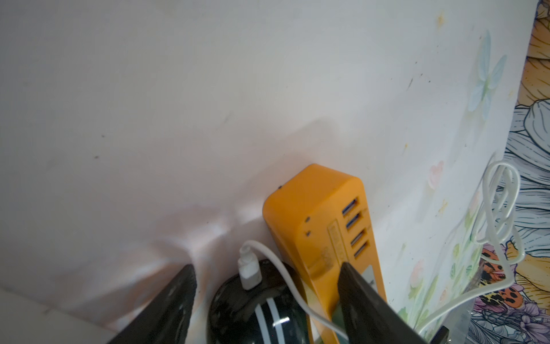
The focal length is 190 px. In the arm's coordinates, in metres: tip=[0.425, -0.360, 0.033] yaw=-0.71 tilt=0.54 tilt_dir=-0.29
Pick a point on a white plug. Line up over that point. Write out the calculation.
White plug: pixel (249, 269)
Going straight down, the gripper lands at: (262, 266)
Offset right in the image ~ -0.007 m
Offset up in the image ~ 0.001 m
Image right, in the arm's axes = (cos(yaw), sin(yaw)) = (cos(-0.71), sin(-0.71)) = (0.758, -0.652)
Image up, in the arm's axes = (-sin(yaw), cos(yaw)) = (0.652, 0.758)
Move = offset right * image right + offset up * image up = -0.007 * (0.758, -0.652) + 0.001 * (0.652, 0.758) = (-0.005, 0.005) m
New position = tip + move = (0.425, -0.360) + (-0.005, 0.005) = (0.420, -0.355) m
Distance to move = sqrt((-0.005)**2 + 0.005**2) = 0.007 m
Lined up before the move (within 0.02 m)? 0.007 < 0.02, so yes
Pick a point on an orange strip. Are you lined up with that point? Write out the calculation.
Orange strip: pixel (315, 214)
Going straight down, the gripper lands at: (262, 266)
Offset right in the image ~ 0.022 m
Offset up in the image ~ 0.028 m
Image right, in the arm's axes = (cos(yaw), sin(yaw)) = (cos(-0.71), sin(-0.71)) = (0.758, -0.652)
Image up, in the arm's axes = (-sin(yaw), cos(yaw)) = (0.652, 0.758)
Move = offset right * image right + offset up * image up = 0.022 * (0.758, -0.652) + 0.028 * (0.652, 0.758) = (0.035, 0.007) m
New position = tip + move = (0.425, -0.360) + (0.035, 0.007) = (0.460, -0.353) m
Distance to move = sqrt(0.035**2 + 0.007**2) = 0.036 m
Lined up (within 0.02 m)? 0.036 >= 0.02, so no
